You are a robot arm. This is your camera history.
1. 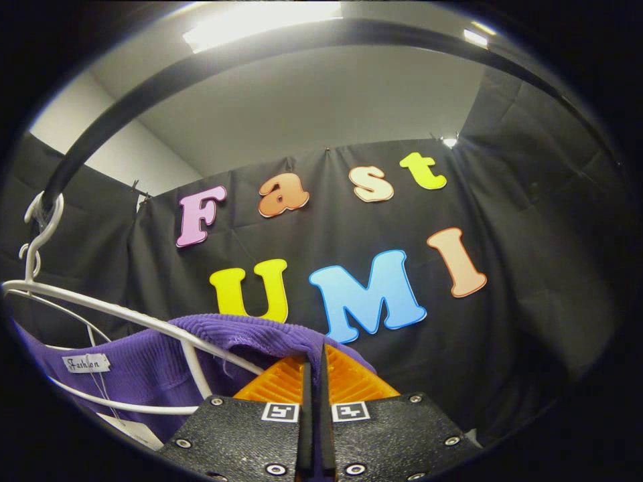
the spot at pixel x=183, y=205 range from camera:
0.913 meters
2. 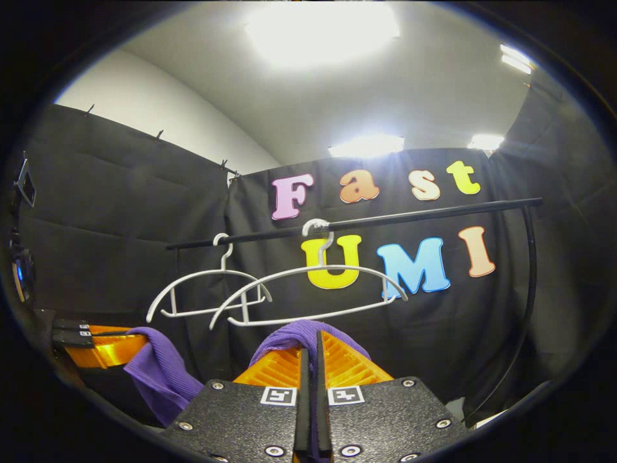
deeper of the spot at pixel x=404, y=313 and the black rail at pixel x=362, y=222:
the spot at pixel x=404, y=313
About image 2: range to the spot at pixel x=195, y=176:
1.106 meters
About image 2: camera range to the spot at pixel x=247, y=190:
1.337 meters
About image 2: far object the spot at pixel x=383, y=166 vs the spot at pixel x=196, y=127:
the spot at pixel x=196, y=127
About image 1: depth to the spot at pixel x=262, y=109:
1.876 meters
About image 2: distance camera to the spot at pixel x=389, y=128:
2.494 meters
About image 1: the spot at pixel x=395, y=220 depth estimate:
0.773 meters
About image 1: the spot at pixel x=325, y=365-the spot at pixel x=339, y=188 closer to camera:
the spot at pixel x=325, y=365
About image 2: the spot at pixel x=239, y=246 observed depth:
1.172 meters
